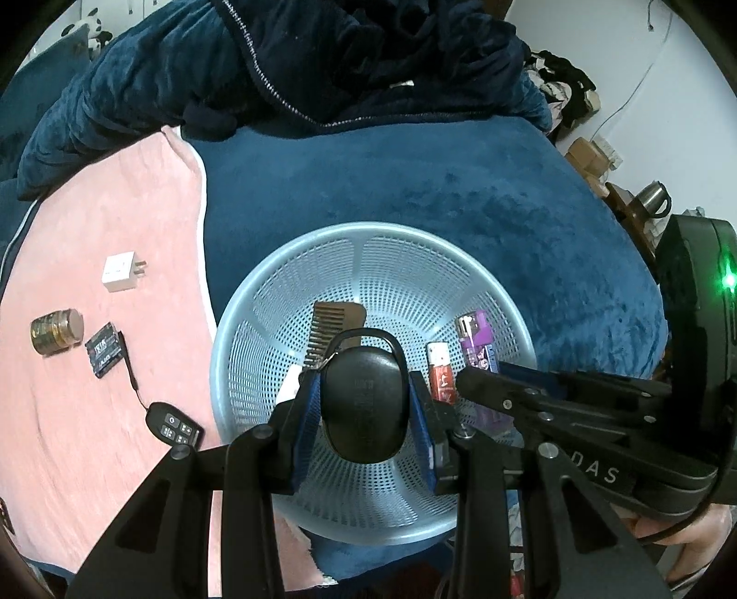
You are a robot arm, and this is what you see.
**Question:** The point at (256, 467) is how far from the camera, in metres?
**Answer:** 0.061 m

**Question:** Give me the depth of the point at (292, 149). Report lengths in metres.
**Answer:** 0.408 m

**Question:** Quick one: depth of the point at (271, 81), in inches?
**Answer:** 13.1 in

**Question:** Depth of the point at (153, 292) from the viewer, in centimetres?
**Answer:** 25.3 cm

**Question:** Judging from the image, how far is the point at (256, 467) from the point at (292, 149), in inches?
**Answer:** 18.5 in

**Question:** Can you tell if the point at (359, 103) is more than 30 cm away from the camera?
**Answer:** yep

